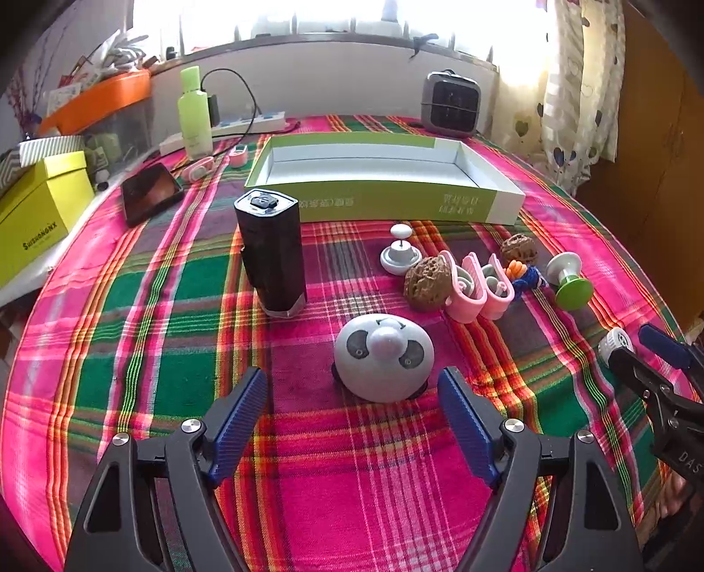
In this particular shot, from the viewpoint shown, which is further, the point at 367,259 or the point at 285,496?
the point at 367,259

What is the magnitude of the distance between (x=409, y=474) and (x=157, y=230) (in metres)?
0.272

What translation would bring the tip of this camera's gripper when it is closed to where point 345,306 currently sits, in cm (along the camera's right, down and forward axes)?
(-0.3, -3.1, 2.3)

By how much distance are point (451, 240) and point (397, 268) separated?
0.230ft

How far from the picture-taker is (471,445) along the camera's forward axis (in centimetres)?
7.5

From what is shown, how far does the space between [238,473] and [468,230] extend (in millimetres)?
232

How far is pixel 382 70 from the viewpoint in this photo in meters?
0.497

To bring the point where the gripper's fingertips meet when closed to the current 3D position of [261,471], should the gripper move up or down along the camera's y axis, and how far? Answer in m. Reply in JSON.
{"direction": "down", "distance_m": 0.037}

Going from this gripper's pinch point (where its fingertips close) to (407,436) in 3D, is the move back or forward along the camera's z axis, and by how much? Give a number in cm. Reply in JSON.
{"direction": "back", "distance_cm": 2.5}

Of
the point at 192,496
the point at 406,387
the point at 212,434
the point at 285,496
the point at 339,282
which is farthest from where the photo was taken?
the point at 339,282

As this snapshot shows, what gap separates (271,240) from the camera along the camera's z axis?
106 millimetres

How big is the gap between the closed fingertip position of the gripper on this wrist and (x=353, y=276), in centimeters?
6.2

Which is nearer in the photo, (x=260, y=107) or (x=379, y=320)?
(x=379, y=320)

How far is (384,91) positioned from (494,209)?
56.4cm

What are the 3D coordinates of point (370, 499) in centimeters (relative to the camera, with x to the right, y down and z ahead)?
(0.7, 8.1, 8.8)

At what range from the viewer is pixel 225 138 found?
390 millimetres

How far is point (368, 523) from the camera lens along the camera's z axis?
8.0 centimetres

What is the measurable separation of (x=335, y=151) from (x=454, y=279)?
234 millimetres

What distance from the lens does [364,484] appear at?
0.092m

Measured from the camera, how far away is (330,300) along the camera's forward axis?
0.155 m

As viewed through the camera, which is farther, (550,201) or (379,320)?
(550,201)

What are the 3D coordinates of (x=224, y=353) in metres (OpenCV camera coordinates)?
(-0.067, 0.029, 0.129)

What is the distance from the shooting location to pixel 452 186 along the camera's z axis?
0.620ft

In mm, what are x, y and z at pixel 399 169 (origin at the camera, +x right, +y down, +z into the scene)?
(55, -149, 284)

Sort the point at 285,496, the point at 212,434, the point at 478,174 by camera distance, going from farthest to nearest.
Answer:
the point at 478,174, the point at 285,496, the point at 212,434

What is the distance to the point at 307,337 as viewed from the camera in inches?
5.45

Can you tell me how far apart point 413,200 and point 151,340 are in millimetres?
208
